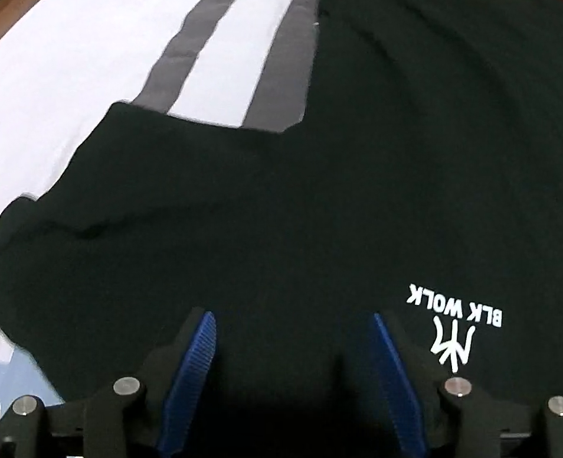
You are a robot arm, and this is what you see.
I'd like the distance from the camera to the spot at (403, 366). Answer: 3.3 in.
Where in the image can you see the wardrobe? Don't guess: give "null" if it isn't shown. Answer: null
Tell me the distance from the viewpoint to the spot at (23, 343). Answer: 7.1 in.
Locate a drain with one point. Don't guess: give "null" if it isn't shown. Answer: null
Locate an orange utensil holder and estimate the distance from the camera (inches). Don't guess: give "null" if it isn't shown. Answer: null
